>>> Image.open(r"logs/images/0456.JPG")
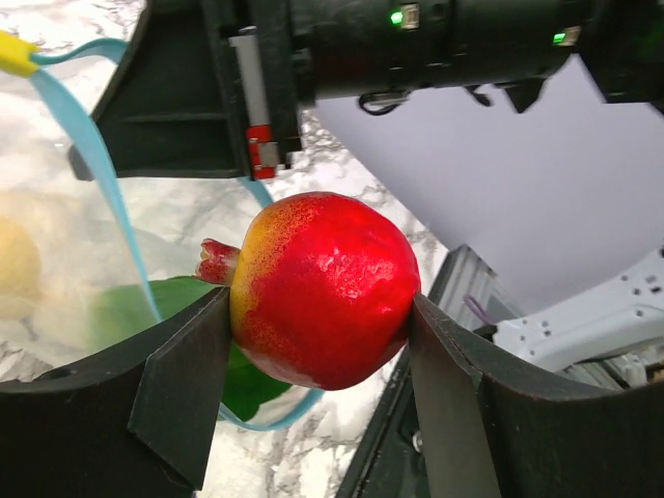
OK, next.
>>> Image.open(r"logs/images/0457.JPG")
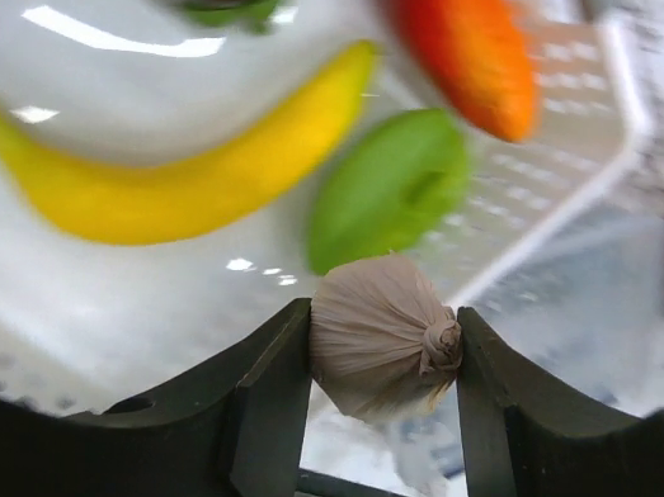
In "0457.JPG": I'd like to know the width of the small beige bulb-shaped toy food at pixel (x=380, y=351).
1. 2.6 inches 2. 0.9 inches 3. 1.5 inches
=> 3
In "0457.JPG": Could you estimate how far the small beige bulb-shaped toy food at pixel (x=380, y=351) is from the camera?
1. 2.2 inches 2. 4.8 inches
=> 2
